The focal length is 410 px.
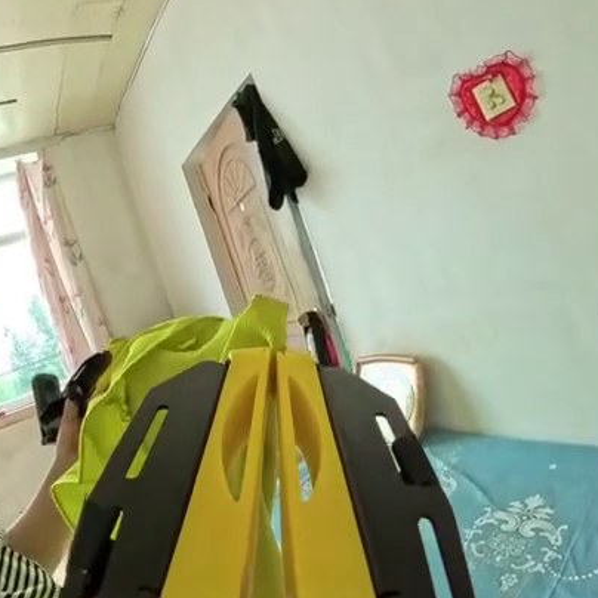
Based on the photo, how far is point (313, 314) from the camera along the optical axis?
2.172 m

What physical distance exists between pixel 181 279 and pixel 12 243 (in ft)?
6.013

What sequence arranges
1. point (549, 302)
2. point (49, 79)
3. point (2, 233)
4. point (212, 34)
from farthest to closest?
point (2, 233) → point (49, 79) → point (212, 34) → point (549, 302)

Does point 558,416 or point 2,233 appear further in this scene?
point 2,233

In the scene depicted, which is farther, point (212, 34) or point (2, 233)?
point (2, 233)

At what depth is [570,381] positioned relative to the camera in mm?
1203

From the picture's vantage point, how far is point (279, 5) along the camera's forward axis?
176.0 cm

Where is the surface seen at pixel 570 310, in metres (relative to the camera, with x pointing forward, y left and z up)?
(1.167, -0.865, -0.008)

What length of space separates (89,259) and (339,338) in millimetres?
2902

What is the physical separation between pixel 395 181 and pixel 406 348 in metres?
0.714

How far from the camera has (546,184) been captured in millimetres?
1138

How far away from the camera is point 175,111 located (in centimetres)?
289.1

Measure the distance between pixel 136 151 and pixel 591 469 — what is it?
4.184 meters

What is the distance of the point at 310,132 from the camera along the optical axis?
6.209 feet

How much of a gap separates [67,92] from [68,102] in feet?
0.537

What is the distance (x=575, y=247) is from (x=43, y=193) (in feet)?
13.780

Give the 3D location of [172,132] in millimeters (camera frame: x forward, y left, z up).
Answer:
(3030, 958, 1325)

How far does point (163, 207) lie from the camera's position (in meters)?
3.610

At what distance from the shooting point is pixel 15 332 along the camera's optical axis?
3441mm

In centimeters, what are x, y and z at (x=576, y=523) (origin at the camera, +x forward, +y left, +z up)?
(84.6, -75.2, -55.3)

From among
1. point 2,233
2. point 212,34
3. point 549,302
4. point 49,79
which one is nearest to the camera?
point 549,302

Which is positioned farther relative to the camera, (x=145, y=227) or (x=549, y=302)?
(x=145, y=227)

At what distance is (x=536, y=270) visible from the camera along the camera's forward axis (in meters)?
1.234
